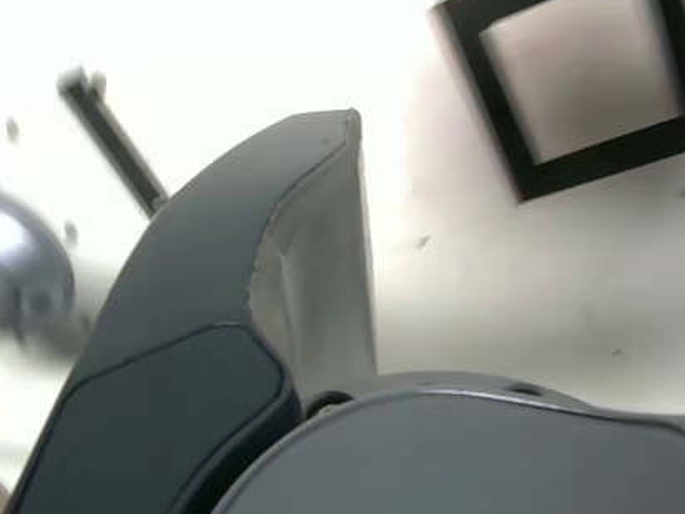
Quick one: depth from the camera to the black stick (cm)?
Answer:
33 centimeters
